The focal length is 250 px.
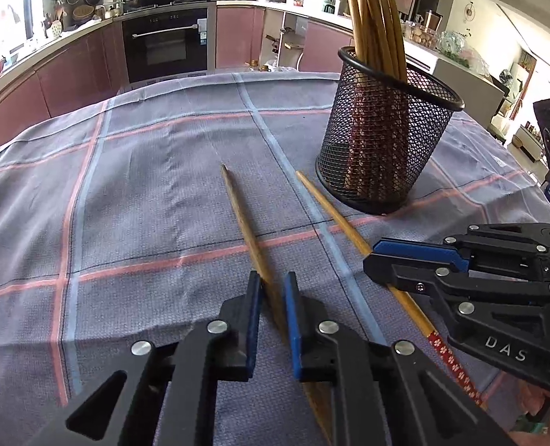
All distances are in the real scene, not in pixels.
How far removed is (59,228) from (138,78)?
7.606 ft

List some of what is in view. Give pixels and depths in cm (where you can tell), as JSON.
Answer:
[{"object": "table run maroon kitchen cabinets", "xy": [76, 78]}, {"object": "plain chopstick", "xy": [245, 219], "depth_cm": 15.2}, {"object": "black mesh cup", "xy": [386, 138]}, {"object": "checked tablecloth", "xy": [128, 199], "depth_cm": 14.9}, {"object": "oven", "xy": [166, 46], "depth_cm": 158.1}]

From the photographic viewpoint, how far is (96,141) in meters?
0.186

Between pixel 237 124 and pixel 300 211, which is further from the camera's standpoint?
pixel 237 124

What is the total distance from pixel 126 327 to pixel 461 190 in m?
0.296

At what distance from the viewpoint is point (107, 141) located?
0.610 feet

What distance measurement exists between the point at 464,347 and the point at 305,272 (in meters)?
0.093

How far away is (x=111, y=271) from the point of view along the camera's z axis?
0.117 meters

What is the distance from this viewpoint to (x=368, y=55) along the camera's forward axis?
0.442 feet

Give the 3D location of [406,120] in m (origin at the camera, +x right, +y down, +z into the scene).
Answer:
(0.072, -0.055, 0.114)

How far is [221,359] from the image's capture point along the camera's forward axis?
0.226ft

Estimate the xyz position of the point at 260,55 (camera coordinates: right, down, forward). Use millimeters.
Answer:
(-115, -1402, 1734)

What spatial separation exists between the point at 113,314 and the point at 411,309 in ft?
0.537

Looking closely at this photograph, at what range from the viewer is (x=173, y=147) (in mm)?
187

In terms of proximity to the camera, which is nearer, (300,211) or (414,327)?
(414,327)

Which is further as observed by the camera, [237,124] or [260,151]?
[237,124]

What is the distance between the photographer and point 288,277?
11.8 cm

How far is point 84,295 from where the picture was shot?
10.4cm
